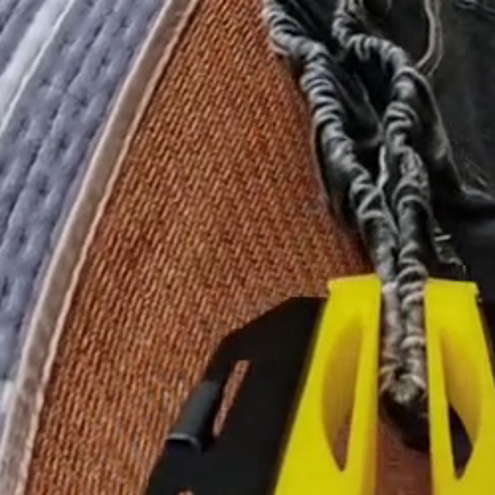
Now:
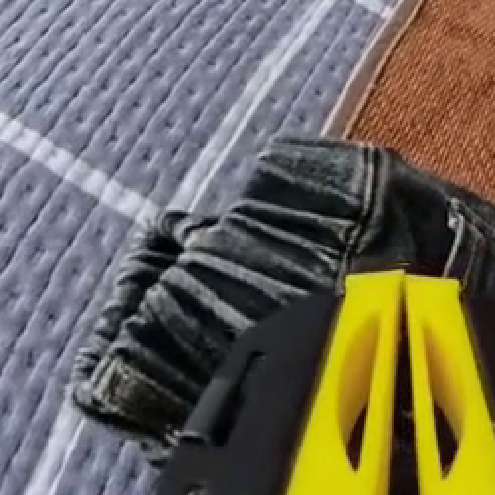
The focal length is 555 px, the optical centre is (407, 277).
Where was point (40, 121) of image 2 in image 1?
out of view
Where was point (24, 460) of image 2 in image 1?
out of view
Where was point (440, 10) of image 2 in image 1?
out of view
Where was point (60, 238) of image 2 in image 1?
out of view
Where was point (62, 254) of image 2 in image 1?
out of view
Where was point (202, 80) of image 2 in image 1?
out of view
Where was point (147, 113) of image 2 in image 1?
out of view
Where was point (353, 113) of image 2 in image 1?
out of view
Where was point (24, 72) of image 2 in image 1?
out of view
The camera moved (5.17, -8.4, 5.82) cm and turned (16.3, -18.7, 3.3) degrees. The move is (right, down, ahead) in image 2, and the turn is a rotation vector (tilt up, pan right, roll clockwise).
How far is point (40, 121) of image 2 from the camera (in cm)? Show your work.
Same point in image 1: out of view, so can't triangulate
Depth: about 29.0 cm
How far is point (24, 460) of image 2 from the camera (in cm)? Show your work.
Same point in image 1: out of view, so can't triangulate
Depth: about 23.6 cm
